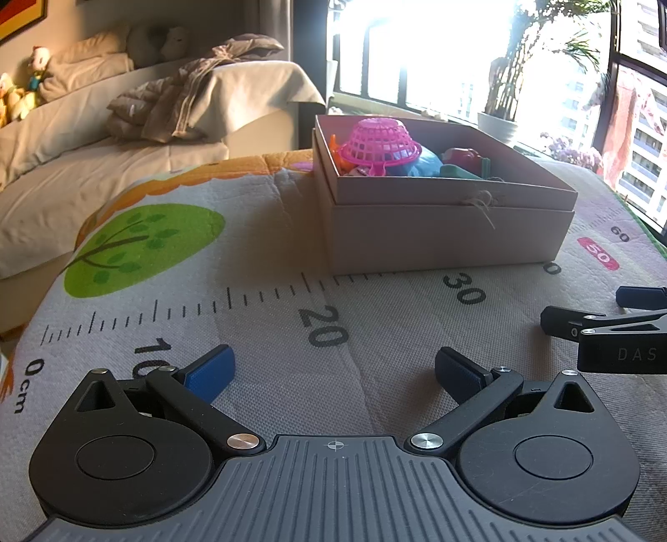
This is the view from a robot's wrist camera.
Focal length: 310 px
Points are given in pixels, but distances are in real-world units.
pixel 205,383 distance from pixel 385,106 ... 3353 millimetres
pixel 506,146 distance from pixel 223,360 ... 313 millimetres
pixel 445,355 distance from pixel 330,197 ... 112 millimetres
depth reading for pixel 330,197 ... 183 millimetres
pixel 385,106 depth (from camera) ... 2874 millimetres
